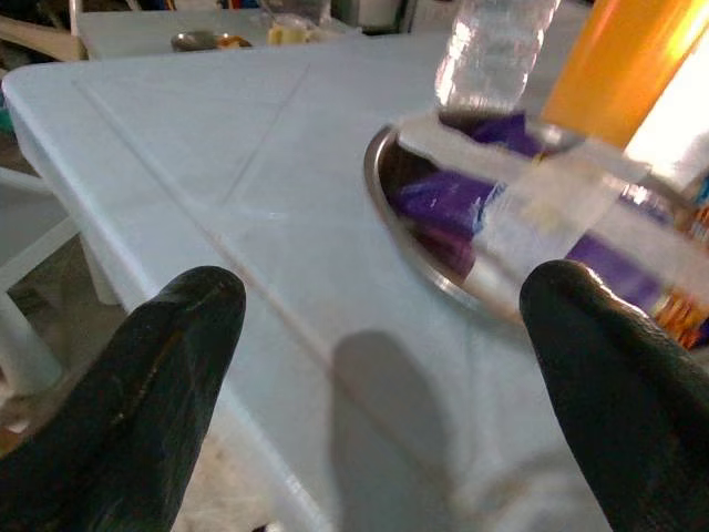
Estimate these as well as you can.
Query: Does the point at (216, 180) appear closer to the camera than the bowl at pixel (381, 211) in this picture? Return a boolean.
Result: false
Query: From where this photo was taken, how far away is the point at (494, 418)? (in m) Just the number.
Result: 0.15
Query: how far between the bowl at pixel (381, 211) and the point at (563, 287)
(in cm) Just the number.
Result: 11
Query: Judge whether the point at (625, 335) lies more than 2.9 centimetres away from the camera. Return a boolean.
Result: true
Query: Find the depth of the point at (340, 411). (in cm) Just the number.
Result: 14
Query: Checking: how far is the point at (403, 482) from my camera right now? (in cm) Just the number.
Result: 13
